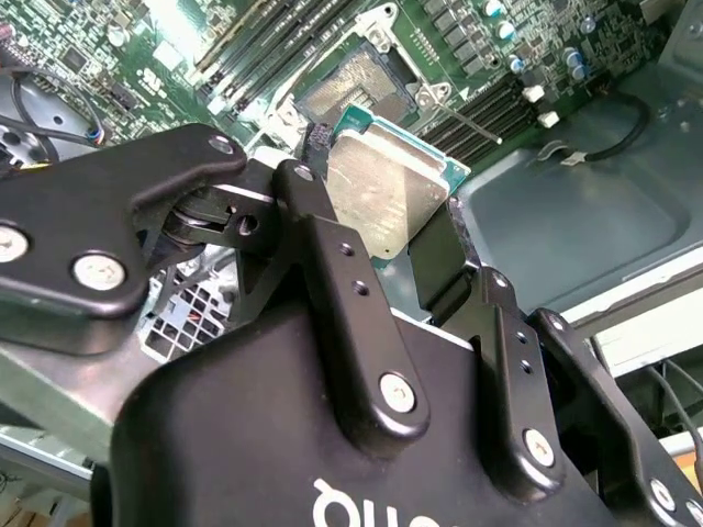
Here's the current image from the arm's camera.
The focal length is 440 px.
the surface at (276, 56) observed depth = 254 mm
depth reading for the surface at (399, 188) = 146 mm
lens-to-surface at (236, 68) distance = 258 mm
the surface at (237, 70) depth beyond the surface at (91, 302) = 201 mm
depth to the surface at (86, 363) = 62 mm
the surface at (164, 49) depth estimate = 256 mm
